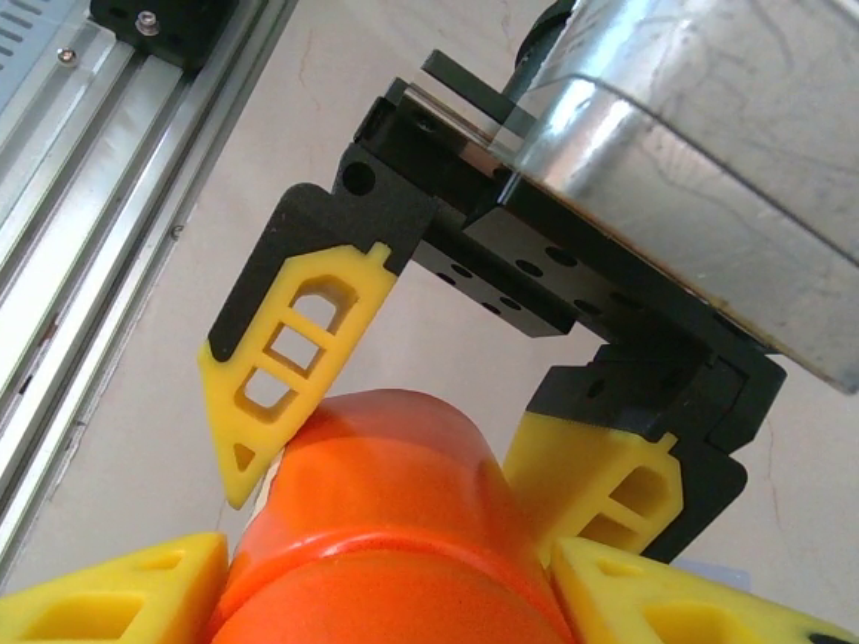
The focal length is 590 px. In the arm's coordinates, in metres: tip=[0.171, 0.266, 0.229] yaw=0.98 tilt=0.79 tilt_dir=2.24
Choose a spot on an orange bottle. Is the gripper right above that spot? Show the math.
Orange bottle: pixel (389, 586)
Going straight down, the gripper lands at: (389, 564)
Offset right in the image ≈ -0.009 m
Offset up in the image ≈ -0.001 m
Image right, in the arm's axes = (cos(yaw), sin(yaw)) = (cos(0.98), sin(0.98)) = (0.557, 0.830)
Image up, in the arm's axes = (-sin(yaw), cos(yaw)) = (-0.830, 0.557)
Move = offset right · image right + offset up · image up = -0.009 · (0.557, 0.830) + (-0.001) · (-0.830, 0.557) = (-0.004, -0.008) m
Goal = tip + move = (0.171, 0.266) + (-0.004, -0.008) = (0.167, 0.258) m
Length of the move = √((-0.004)² + (-0.008)²) = 0.009 m
Lined up (within 0.02 m)? 0.009 < 0.02, so yes
